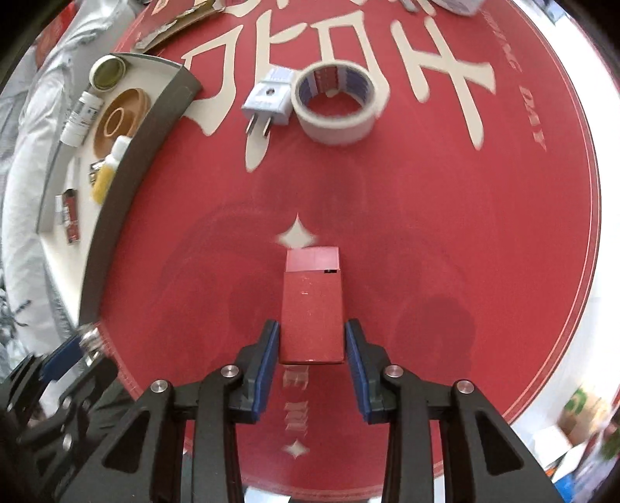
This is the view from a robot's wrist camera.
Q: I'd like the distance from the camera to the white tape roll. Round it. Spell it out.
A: Fifteen centimetres.
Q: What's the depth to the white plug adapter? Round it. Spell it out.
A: Fourteen centimetres.
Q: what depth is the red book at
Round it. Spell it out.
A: No red book visible.
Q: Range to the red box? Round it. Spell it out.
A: Twelve centimetres.
